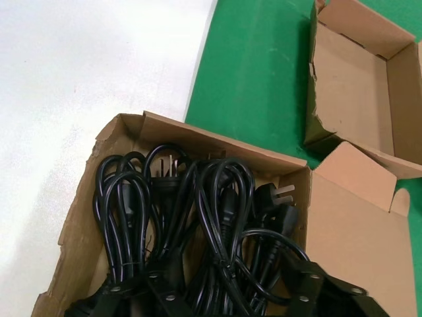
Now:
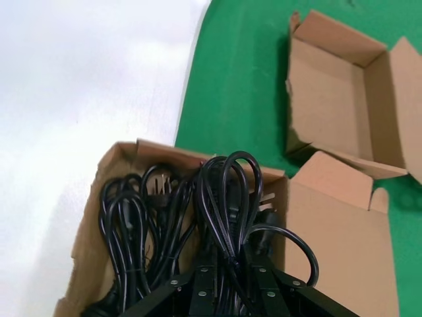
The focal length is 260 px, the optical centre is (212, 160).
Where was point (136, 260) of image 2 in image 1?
[135, 252]
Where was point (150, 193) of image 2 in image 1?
[154, 176]
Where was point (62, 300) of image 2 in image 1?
[44, 295]
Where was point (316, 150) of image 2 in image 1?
[341, 140]
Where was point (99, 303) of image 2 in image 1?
[88, 300]
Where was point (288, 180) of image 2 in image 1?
[310, 171]
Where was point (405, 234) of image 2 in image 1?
out of view
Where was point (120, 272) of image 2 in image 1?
[115, 265]
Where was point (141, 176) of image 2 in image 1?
[145, 155]
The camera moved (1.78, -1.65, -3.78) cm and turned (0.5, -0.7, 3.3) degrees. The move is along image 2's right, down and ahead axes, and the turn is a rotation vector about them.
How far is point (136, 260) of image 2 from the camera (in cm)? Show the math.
In image 1: (135, 252)
Lens distortion: small
With the camera's turn undone = (135, 252) rotated by (-0.5, 0.7, -3.3) degrees = (144, 258)
Disparity in x = 144 - 136 = 8 px, too small to triangulate
Depth by eye ≈ 25.2 cm
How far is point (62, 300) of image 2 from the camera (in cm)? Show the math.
In image 1: (44, 295)
Lens distortion: small
With the camera's turn undone = (44, 295) rotated by (-0.5, 0.7, -3.3) degrees = (56, 306)
Disparity in x = 56 - 62 = -6 px, too small to triangulate
Depth by eye ≈ 22.2 cm
